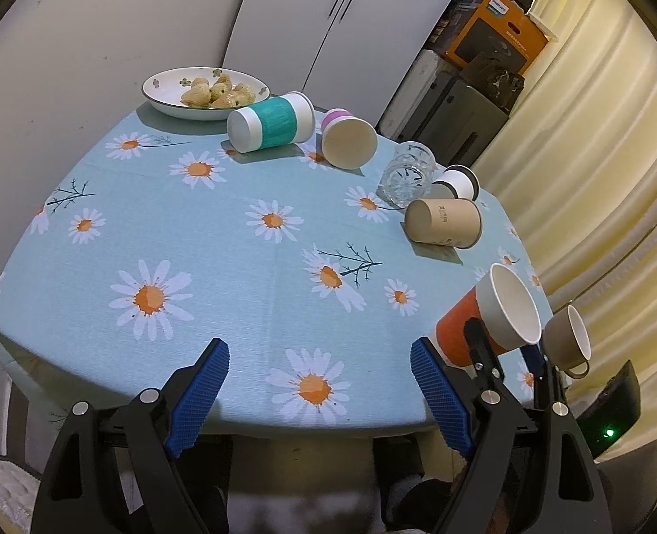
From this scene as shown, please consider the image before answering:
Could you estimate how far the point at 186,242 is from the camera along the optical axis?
201 millimetres

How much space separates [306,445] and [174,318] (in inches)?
19.40

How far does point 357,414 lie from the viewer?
17.6 cm

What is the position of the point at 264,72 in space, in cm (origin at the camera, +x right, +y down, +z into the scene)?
(-35.6, -111.1, 122.2)

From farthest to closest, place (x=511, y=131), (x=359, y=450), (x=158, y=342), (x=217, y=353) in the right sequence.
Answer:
1. (x=511, y=131)
2. (x=359, y=450)
3. (x=158, y=342)
4. (x=217, y=353)

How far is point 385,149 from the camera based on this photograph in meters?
0.466

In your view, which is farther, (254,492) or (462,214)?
(254,492)

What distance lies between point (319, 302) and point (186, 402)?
15.5 centimetres

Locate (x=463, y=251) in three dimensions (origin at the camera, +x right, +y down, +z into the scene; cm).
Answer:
(19.9, -2.4, 36.7)

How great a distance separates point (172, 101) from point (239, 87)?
0.110 metres

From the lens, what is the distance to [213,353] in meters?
0.100

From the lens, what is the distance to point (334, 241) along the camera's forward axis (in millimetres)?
269

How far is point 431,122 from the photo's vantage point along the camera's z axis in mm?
1091

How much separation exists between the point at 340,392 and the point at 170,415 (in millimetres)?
139

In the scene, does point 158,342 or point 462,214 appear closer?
point 158,342

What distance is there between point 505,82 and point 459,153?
460 mm

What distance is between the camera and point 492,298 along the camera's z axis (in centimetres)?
17.4

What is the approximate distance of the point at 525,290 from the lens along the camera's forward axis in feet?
0.663

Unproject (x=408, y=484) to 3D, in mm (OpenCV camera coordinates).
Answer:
(176, 464, 423)

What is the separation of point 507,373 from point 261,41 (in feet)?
5.502

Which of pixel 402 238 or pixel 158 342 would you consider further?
pixel 402 238

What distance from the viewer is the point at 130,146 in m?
0.233

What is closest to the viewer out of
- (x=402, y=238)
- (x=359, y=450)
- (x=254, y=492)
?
(x=402, y=238)
